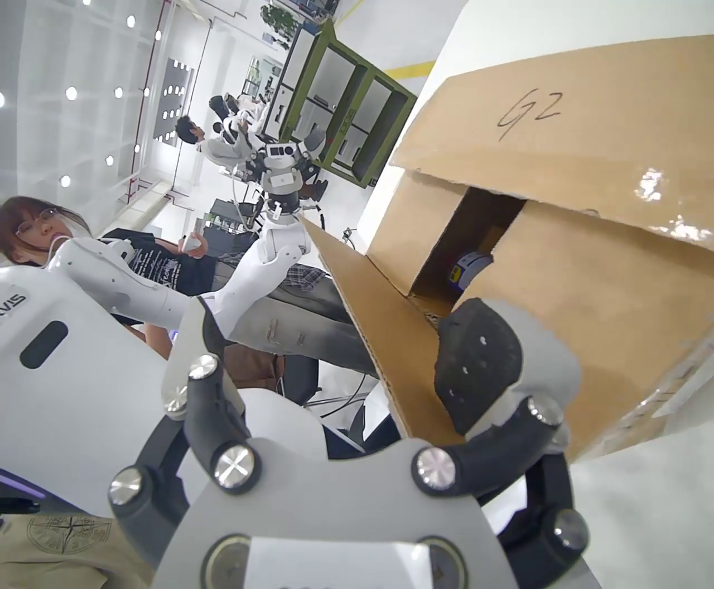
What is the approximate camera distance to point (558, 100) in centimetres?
16.3

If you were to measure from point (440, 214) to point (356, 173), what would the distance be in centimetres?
180.1

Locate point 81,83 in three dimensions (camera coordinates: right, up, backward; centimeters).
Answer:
(-518.6, 395.2, -466.6)

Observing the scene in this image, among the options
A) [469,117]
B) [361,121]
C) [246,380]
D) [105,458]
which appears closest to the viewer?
[469,117]

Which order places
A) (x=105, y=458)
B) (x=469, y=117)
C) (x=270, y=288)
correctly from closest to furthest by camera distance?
(x=469, y=117)
(x=105, y=458)
(x=270, y=288)

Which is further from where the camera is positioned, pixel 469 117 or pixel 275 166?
pixel 275 166

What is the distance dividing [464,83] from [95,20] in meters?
7.943

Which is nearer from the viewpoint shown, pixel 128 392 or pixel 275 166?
pixel 128 392

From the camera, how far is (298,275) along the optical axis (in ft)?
3.431

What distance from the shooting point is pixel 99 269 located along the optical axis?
1.522ft

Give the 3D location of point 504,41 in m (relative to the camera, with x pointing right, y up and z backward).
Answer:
(0.278, 0.427, -0.426)

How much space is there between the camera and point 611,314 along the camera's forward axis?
128 mm

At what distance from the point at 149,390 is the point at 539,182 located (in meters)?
0.473

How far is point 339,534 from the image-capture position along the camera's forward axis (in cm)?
4.9

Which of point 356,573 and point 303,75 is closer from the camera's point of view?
point 356,573

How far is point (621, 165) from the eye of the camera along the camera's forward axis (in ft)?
0.404

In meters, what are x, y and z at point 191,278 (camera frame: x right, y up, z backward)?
(-0.501, 0.019, -0.854)

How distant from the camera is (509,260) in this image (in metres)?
0.181

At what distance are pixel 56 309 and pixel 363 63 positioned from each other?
5.722 ft

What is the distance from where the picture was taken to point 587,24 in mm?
303

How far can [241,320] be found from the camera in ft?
2.815

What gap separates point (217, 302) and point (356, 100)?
4.835 feet

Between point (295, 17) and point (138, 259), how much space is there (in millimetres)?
5983
